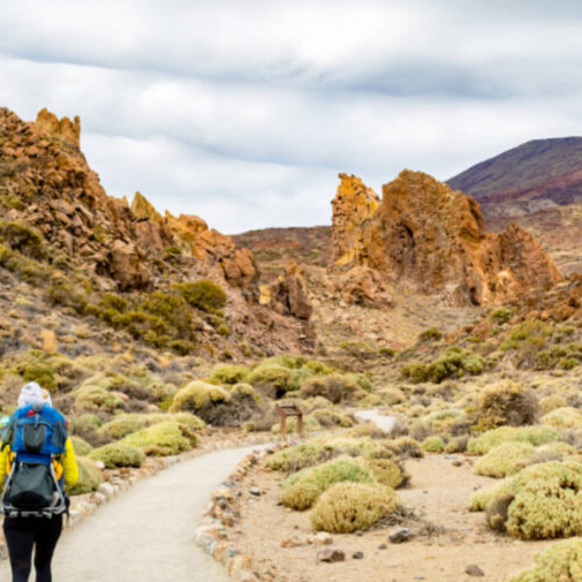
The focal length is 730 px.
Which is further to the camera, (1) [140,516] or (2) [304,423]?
(2) [304,423]

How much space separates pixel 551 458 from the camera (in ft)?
43.0

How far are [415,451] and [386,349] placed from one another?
44.8m

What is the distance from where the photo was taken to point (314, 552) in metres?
9.29

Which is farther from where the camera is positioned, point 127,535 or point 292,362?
point 292,362

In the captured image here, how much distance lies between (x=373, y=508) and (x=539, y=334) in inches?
1183

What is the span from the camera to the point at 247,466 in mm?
16156

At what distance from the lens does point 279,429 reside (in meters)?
23.1

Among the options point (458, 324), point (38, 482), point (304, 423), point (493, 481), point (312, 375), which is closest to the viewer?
point (38, 482)

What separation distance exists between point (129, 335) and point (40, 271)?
562cm

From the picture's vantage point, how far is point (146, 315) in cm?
3901

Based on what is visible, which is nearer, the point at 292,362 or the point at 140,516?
the point at 140,516

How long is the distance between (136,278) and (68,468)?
38048 mm

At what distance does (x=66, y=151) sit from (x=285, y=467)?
36936 millimetres

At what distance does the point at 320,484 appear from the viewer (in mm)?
12455

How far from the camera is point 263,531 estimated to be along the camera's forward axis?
34.4 ft

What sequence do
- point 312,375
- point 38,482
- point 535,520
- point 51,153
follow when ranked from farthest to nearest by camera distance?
point 51,153 > point 312,375 > point 535,520 > point 38,482

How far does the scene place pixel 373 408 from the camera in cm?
3121

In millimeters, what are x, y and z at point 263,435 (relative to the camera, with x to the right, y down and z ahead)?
(-865, 4470, 22487)

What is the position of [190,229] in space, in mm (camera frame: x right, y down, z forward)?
(-8236, -4990, 59444)

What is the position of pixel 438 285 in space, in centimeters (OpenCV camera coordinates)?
(1607, -60, 8030)

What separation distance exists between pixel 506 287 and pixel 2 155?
55.4 m

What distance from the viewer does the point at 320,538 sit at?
9753 millimetres
